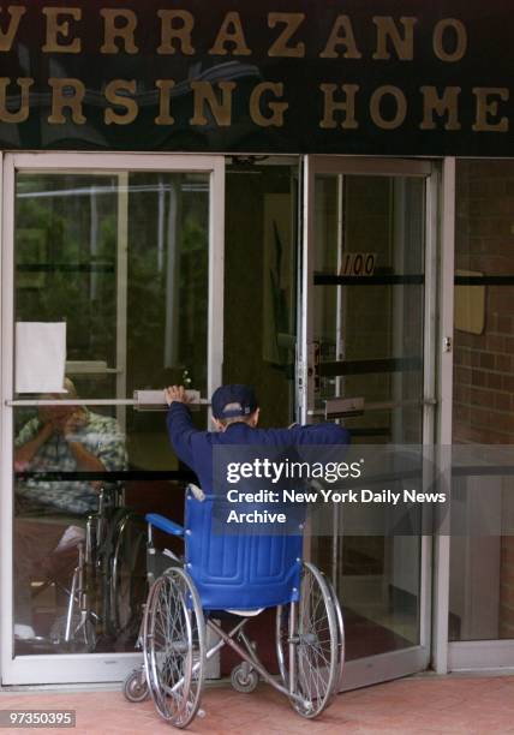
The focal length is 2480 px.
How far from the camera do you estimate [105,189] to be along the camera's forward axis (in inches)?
415

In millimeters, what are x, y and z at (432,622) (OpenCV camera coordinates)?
(798, 1158, 11267)

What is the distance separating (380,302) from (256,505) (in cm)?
179

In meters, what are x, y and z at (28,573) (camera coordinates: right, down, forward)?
(-0.98, 0.88, 10.61)

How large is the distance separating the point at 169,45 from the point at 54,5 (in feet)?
1.66

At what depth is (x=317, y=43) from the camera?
34.5 ft

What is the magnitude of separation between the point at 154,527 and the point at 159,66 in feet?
6.61

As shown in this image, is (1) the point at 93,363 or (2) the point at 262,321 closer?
(1) the point at 93,363

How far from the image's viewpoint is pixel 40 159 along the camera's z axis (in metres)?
10.3

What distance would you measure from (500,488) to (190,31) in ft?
9.07

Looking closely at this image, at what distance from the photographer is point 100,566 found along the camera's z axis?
10.7 metres

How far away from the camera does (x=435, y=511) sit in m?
11.4

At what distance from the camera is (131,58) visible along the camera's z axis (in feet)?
33.7

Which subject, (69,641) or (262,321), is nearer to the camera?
(69,641)

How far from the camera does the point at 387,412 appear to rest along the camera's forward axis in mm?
11037

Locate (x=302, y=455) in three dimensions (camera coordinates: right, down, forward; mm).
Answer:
(177, 348, 9783)

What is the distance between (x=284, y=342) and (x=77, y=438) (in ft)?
5.47

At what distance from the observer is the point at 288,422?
12642mm

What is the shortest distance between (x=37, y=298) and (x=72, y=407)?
494mm

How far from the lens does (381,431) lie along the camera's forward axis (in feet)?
36.3
